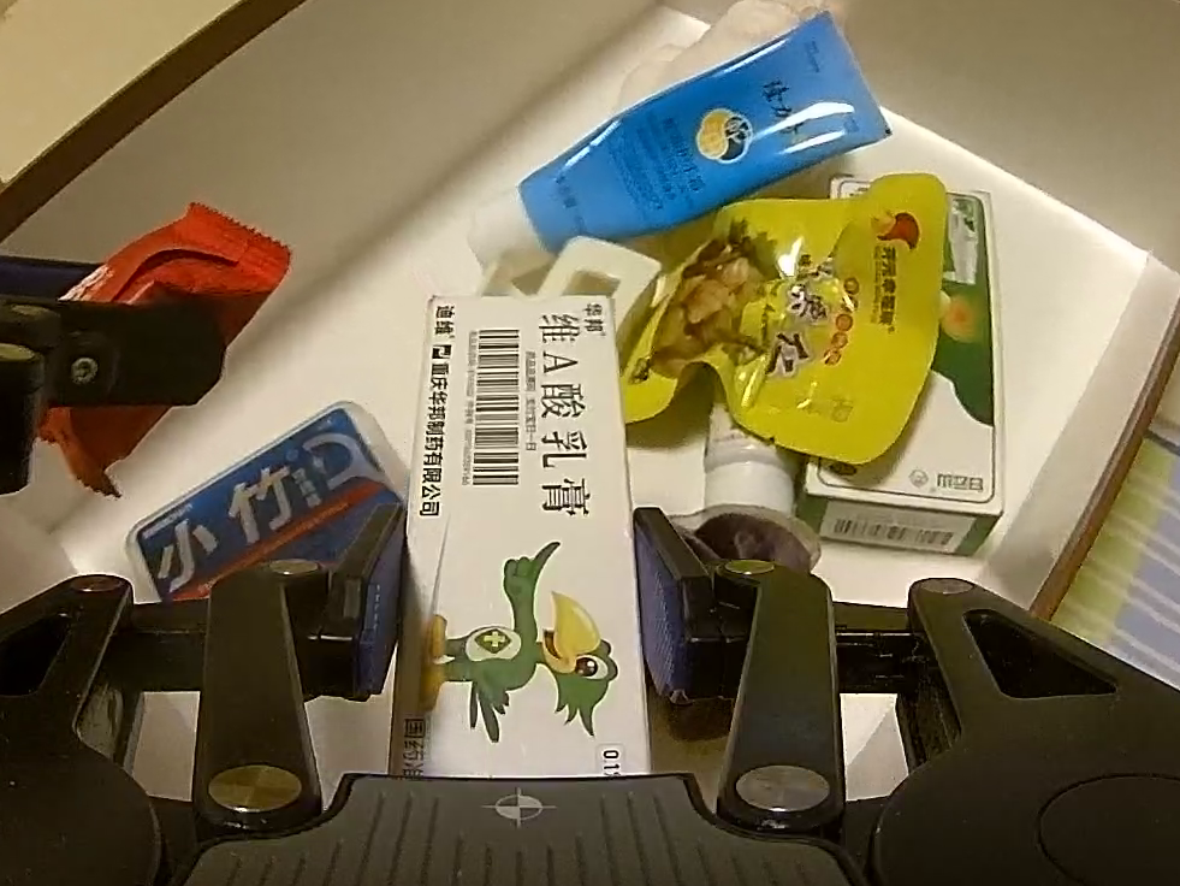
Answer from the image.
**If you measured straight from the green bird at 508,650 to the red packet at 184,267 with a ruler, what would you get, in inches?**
Close to 3.8 inches.

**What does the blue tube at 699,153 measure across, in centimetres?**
The blue tube at 699,153: about 4.2 centimetres.

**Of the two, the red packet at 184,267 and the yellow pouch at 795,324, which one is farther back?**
My answer is the yellow pouch.

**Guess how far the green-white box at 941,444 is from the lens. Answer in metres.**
The camera is 0.223 metres from the green-white box at 941,444.

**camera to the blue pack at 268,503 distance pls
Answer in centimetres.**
I'd say 24.4 centimetres.

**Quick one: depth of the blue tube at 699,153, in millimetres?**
I'd say 287 millimetres.

